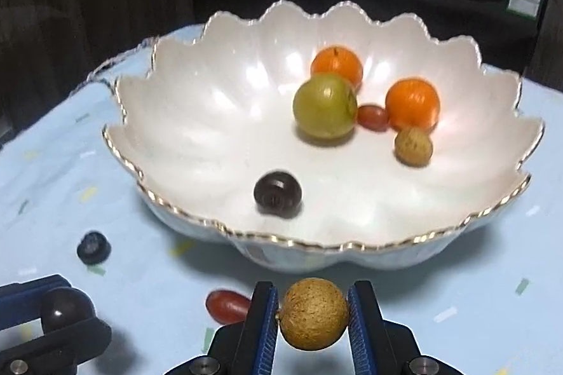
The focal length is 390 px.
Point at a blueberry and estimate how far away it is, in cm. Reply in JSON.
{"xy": [276, 192], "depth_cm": 22.6}
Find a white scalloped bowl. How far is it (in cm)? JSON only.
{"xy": [209, 123], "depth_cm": 29.9}
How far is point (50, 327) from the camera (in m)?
0.13
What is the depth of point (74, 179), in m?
0.27
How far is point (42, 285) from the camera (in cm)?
14.0
